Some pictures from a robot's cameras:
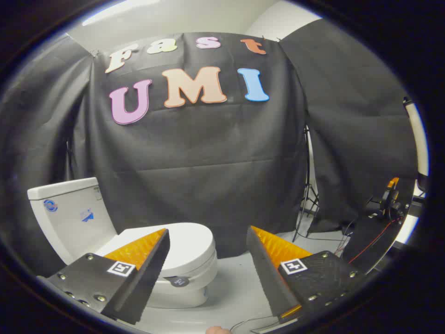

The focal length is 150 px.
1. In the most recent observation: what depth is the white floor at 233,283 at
That's 53.2 centimetres.
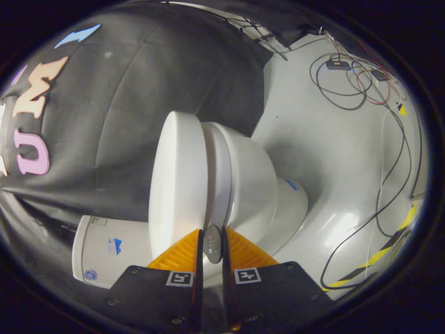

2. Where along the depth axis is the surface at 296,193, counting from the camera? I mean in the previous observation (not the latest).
Estimated at 94.9 centimetres.
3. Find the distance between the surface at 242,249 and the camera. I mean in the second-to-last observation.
About 85.3 centimetres from the camera.
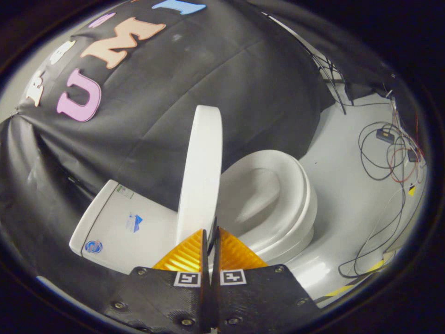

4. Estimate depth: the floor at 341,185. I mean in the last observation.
Approximately 47.9 centimetres.
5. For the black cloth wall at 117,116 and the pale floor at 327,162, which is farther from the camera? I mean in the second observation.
I think the black cloth wall.
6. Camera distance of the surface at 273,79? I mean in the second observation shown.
I'd estimate 67.4 centimetres.
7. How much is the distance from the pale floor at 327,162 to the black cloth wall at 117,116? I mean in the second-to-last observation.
roughly 77.6 centimetres
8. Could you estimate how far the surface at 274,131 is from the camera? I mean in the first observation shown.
About 84.3 centimetres from the camera.
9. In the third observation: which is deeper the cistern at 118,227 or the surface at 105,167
The surface at 105,167 is deeper.
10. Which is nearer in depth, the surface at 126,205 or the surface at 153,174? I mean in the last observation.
The nearer one is the surface at 126,205.
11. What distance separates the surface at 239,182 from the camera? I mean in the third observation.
It's 46.6 centimetres away.
